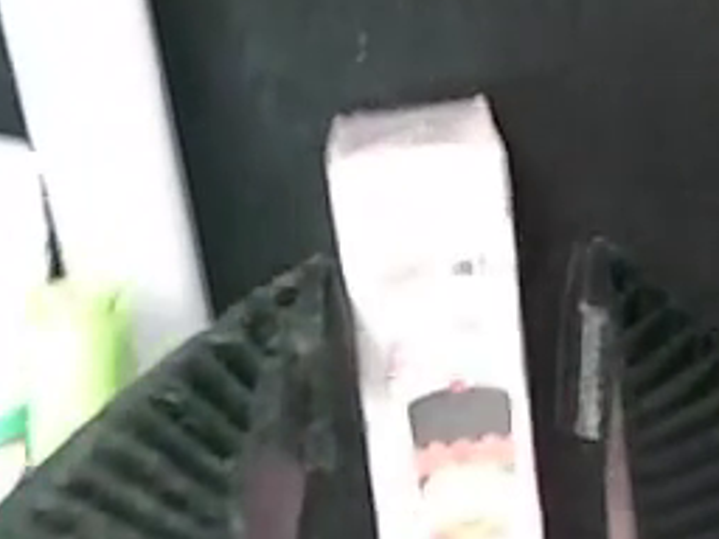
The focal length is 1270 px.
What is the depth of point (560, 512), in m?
0.142
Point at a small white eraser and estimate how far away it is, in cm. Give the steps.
Location: (433, 436)
Opposite edges: (367, 419), (529, 398)
Apparent span = √((529 - 367)² + (419 - 398)²) = 163 px
Physical span ≈ 1.6 cm
Depth = focal length × physical span / apparent span = 1270 × 1.6 / 163 = 12.5 cm
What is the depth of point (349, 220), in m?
0.117
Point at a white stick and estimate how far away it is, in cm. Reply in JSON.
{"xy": [85, 12], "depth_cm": 12.0}
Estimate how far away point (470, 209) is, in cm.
11.7
